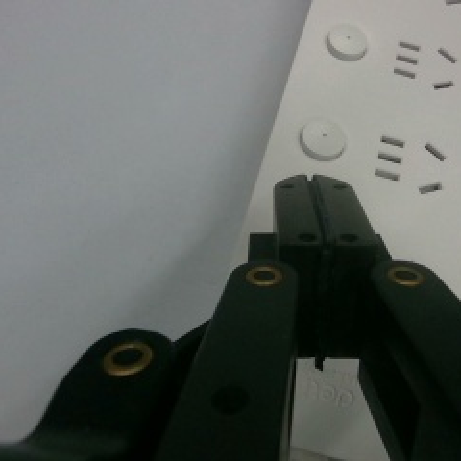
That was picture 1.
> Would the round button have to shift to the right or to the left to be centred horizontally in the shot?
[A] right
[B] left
B
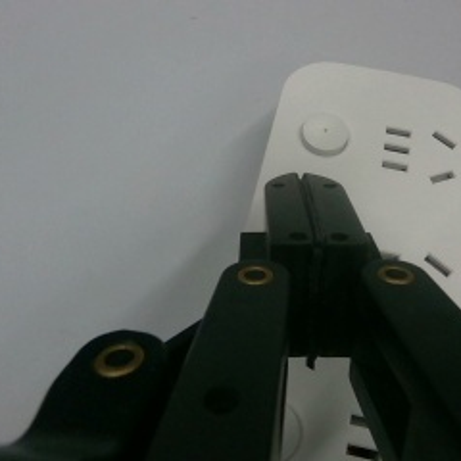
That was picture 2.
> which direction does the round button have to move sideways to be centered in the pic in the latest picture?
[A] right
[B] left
B
